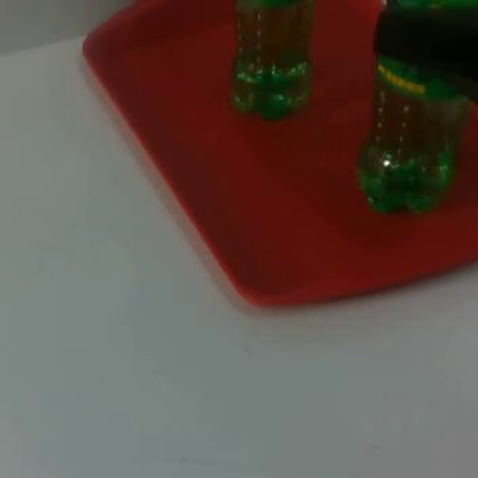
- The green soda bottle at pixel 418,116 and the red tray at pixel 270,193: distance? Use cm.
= 11.5
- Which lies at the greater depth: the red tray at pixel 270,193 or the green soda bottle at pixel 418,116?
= red tray
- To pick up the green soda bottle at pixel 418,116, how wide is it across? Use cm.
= 5.6
